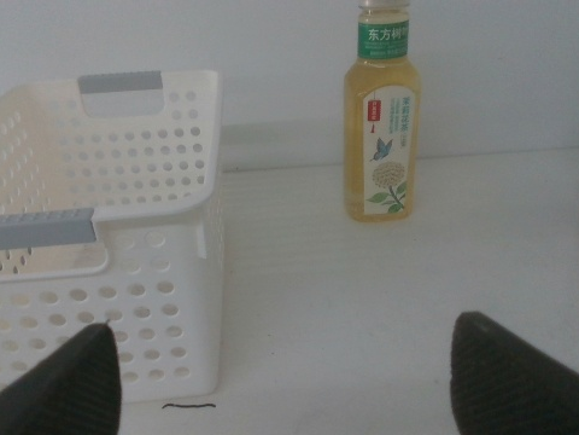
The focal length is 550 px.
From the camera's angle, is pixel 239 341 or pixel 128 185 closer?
pixel 239 341

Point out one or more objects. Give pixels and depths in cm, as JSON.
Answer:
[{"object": "tea bottle", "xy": [381, 127], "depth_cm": 46.9}, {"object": "dustbin", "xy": [63, 242], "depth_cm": 25.1}]

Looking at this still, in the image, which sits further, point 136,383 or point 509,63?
point 509,63

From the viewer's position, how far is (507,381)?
96 millimetres

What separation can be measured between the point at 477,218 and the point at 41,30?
47.1cm

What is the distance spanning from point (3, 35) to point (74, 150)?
159 millimetres

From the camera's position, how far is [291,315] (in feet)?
1.357

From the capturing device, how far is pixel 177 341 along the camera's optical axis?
12.07 inches

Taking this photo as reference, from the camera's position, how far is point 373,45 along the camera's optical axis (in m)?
0.440

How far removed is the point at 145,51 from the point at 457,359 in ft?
1.725

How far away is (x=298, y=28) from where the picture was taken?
56.8 cm

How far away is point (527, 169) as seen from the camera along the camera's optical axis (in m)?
0.626

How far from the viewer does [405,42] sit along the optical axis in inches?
17.57

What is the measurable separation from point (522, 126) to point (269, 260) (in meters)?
0.362

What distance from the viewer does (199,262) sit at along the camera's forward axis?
27.6cm

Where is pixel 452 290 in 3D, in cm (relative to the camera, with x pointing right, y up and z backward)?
(12.7, -5.7, -43.3)

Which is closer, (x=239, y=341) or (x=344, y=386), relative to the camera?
(x=344, y=386)

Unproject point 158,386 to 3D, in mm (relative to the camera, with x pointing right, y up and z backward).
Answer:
(-79, -102, -329)
